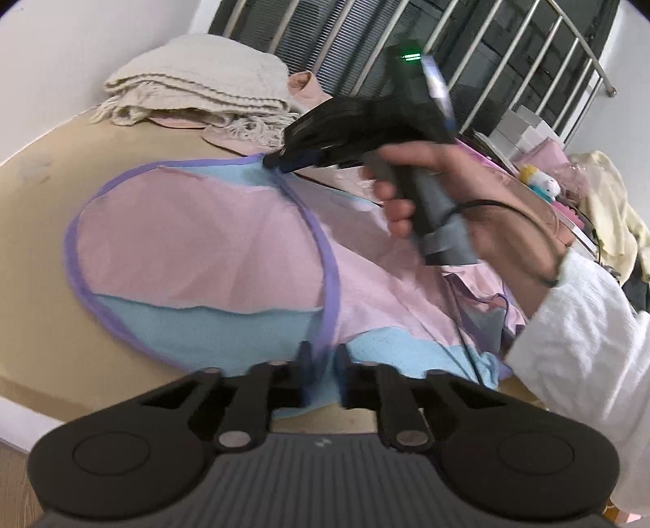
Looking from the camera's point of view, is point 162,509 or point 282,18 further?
point 282,18

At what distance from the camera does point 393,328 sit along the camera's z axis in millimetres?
217

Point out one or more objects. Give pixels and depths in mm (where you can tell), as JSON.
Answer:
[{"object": "plush toy", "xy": [536, 183], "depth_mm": 591}, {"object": "cream garment", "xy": [609, 211]}, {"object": "metal railing", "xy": [505, 59], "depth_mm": 693}, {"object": "beige table", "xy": [37, 211]}]

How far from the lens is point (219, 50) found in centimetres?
39.7

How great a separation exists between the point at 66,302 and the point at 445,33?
3.665 ft

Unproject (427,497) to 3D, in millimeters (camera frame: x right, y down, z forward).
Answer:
(18, 39, 41)

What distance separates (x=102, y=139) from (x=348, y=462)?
15.91 inches

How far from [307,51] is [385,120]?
701mm

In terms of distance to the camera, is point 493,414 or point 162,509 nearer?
point 162,509

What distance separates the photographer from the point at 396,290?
26.1 cm

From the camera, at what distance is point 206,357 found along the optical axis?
15.3 cm

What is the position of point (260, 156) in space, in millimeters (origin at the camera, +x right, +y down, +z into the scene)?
(-80, -151, 354)

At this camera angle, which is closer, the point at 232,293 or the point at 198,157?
the point at 232,293

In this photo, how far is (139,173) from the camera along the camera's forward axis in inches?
9.61

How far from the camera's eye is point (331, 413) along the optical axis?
158mm

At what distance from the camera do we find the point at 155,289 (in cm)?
16.7

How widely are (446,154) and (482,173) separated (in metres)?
0.03

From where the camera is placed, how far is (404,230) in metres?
0.24
